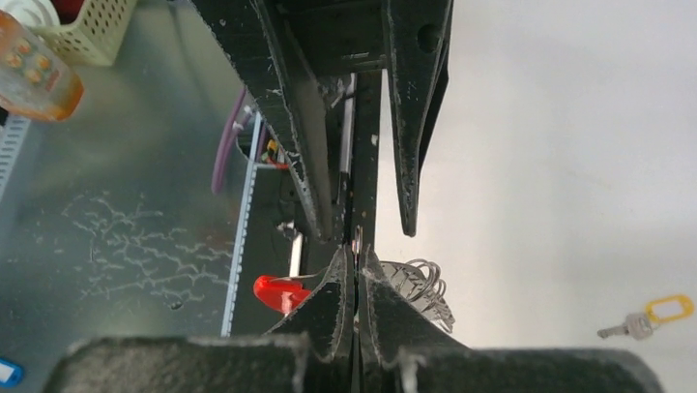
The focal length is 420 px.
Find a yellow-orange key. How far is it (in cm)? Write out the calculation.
Position in the image: (672, 308)
Endpoints: (648, 314), (692, 303)
Span in the image = √((692 − 648)² + (314 − 303)²) = 45 px
Real span ≈ 4.8 cm
Depth = focal length × real span / span in the image = 420 × 4.8 / 45 = 44.8 cm
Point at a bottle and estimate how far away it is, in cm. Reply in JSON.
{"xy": [0, 56], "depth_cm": 47.1}
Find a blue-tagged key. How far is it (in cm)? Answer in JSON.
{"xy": [0, 371], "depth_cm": 45.8}
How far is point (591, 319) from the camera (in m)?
0.432
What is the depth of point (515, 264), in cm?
45.9
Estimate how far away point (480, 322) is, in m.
0.441
